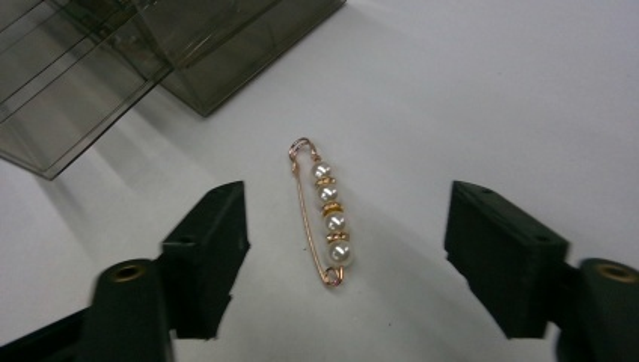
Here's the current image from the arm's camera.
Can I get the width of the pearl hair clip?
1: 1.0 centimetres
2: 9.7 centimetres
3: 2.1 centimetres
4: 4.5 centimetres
3
